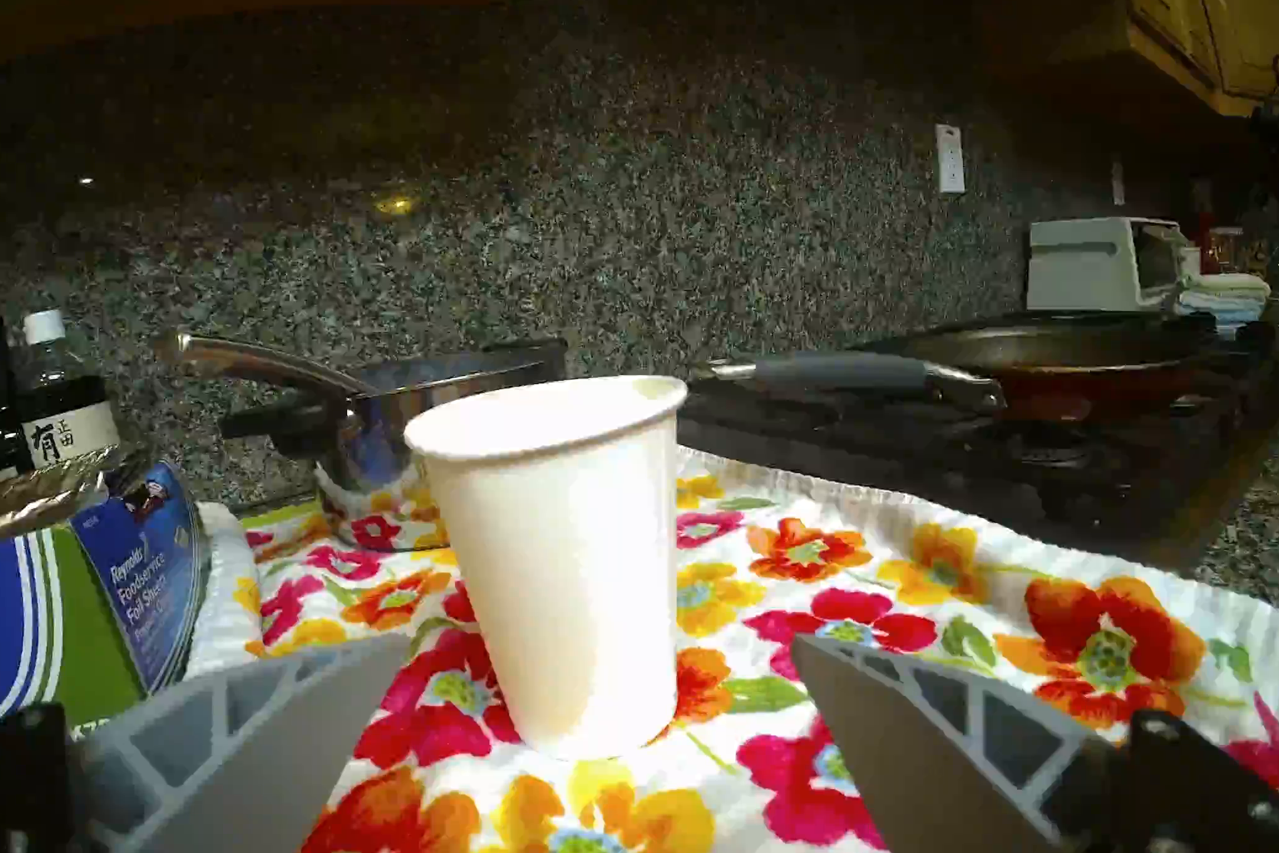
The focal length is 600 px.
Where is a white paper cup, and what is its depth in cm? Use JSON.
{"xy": [551, 480], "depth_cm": 14.3}
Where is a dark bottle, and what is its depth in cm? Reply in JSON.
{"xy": [63, 404], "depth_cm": 37.9}
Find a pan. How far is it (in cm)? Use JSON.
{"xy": [1104, 370], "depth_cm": 30.2}
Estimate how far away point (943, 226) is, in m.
0.936
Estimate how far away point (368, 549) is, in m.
0.381
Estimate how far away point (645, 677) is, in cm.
18.0
